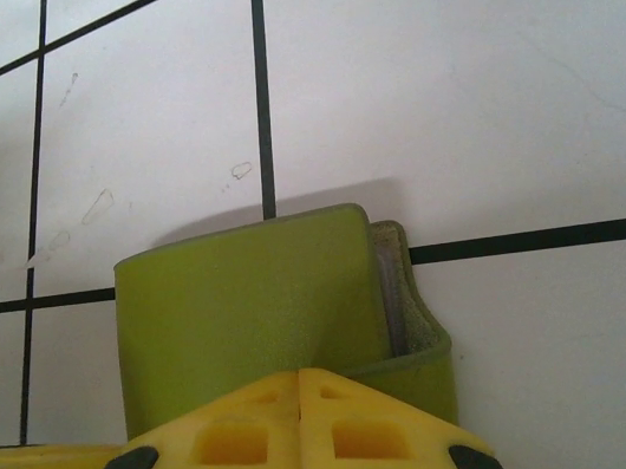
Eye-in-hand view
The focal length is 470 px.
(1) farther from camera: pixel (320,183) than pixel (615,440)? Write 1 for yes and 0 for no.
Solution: 1
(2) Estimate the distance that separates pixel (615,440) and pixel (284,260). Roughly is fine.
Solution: 7 centimeters
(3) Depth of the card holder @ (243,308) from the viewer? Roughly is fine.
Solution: 10 centimeters
